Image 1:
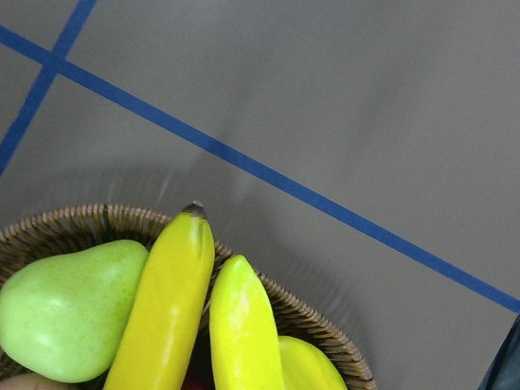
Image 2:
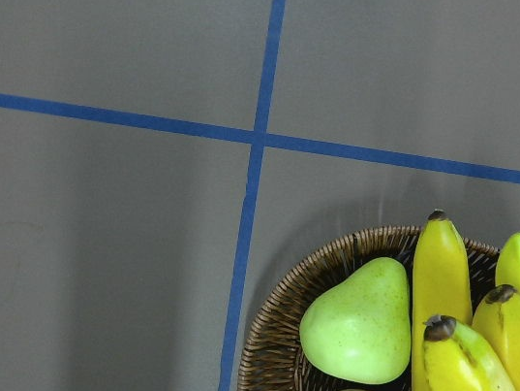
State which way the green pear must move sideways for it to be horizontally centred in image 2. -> Left.
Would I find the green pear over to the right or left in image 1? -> Left.
